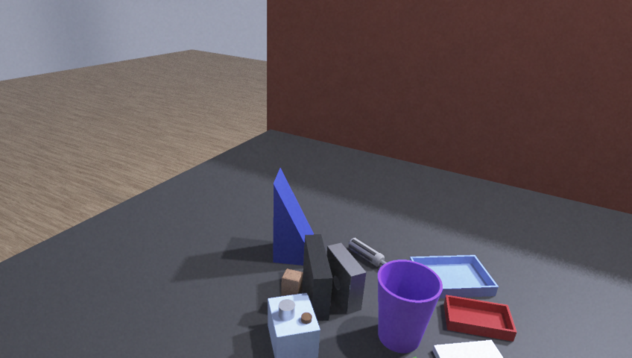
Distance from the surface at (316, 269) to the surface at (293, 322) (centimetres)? 7.6
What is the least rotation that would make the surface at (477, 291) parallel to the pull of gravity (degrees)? 2
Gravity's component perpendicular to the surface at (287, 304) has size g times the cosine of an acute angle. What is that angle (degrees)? 0
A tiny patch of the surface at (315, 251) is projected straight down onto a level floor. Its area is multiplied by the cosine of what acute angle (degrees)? 0
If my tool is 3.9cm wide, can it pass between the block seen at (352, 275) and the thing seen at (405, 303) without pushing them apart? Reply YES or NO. NO
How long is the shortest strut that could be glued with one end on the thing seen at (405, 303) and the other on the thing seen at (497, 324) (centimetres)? 3.9
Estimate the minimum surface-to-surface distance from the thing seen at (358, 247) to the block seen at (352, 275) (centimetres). 6.0
